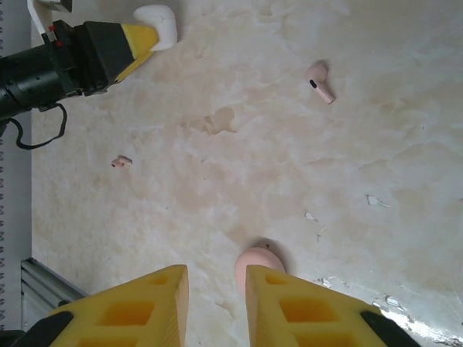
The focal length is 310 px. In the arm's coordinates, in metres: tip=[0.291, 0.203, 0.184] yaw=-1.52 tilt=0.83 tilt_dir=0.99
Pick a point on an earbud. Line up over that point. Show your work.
Earbud: pixel (317, 73)
Spot straight below the gripper: (370, 211)
Offset right in the picture ≈ -0.034 m
Offset up in the picture ≈ 0.106 m
Picture right, in the arm's axes = (cos(yaw), sin(yaw)) = (cos(-1.52), sin(-1.52)) = (0.051, -0.999)
Picture up, in the arm's axes = (-sin(yaw), cos(yaw)) = (0.999, 0.051)
Move = offset right · picture right + offset up · picture up = -0.034 · (0.051, -0.999) + 0.106 · (0.999, 0.051) = (0.104, 0.039) m
Goal = tip + move = (0.291, 0.203) + (0.104, 0.039) = (0.395, 0.242) m
Length of the move = √(0.104² + 0.039²) = 0.111 m
Lined up already (within 0.02 m)? 0.111 ≥ 0.02, so no
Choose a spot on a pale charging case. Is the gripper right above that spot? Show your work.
Pale charging case: pixel (159, 24)
Spot straight below the gripper: (370, 211)
Offset right in the picture ≈ -0.194 m
Offset up in the picture ≈ 0.184 m
Picture right, in the arm's axes = (cos(yaw), sin(yaw)) = (cos(-1.52), sin(-1.52)) = (0.051, -0.999)
Picture up, in the arm's axes = (-sin(yaw), cos(yaw)) = (0.999, 0.051)
Move = offset right · picture right + offset up · picture up = -0.194 · (0.051, -0.999) + 0.184 · (0.999, 0.051) = (0.174, 0.203) m
Goal = tip + move = (0.291, 0.203) + (0.174, 0.203) = (0.465, 0.406) m
Length of the move = √(0.174² + 0.203²) = 0.267 m
Lined up (within 0.02 m)? 0.267 ≥ 0.02, so no
